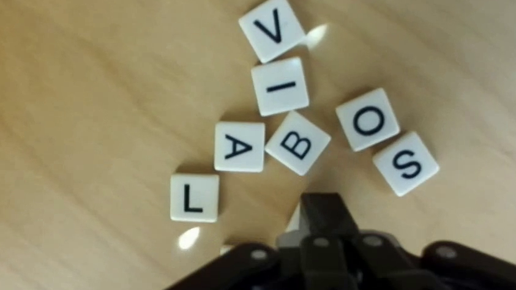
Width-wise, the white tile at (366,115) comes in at 1.9 cm.
